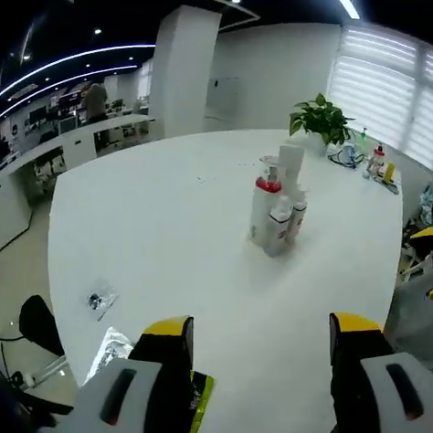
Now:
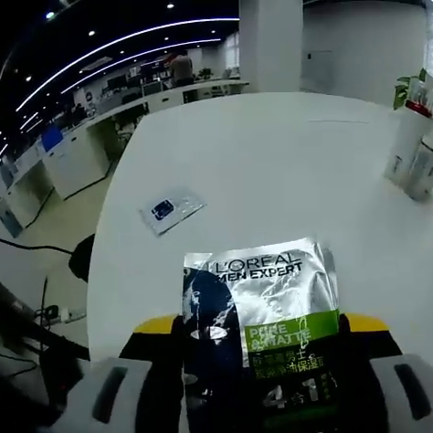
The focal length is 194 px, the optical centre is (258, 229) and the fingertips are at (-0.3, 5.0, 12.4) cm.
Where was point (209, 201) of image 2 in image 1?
[122, 289]
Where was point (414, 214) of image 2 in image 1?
[266, 276]
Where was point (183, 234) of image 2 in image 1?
[111, 319]
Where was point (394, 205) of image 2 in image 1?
[250, 271]
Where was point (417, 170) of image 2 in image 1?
[268, 236]
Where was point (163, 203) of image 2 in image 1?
[93, 295]
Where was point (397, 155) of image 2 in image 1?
[253, 225]
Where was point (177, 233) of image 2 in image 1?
[108, 319]
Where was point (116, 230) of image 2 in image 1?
[71, 317]
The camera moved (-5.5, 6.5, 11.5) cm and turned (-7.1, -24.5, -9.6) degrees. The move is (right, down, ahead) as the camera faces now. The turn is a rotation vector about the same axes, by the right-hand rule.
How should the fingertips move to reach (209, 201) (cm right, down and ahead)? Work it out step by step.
Match in image 1: (122, 289)
Lens distortion: too large to triangulate
Depth by eye ≈ 19.6 cm
Right of the camera ≈ -5.1 cm
Down from the camera ≈ -3.0 cm
From the fingertips = (right, down, depth) − fingertips = (-5.1, -3.0, 19.6) − (-0.3, 5.0, 12.4) = (-4.8, -8.0, 7.2) cm
Between the fingers? no
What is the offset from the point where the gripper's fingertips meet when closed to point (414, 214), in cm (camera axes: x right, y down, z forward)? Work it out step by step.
Match in image 1: (266, 276)
Lens distortion: too large to triangulate
Depth by eye ≈ 18.3 cm
Right of the camera ≈ 19.4 cm
Down from the camera ≈ -2.0 cm
From the fingertips = (right, down, depth) − fingertips = (19.4, -2.0, 18.3) − (-0.3, 5.0, 12.4) = (19.7, -7.0, 5.9) cm
Between the fingers? no
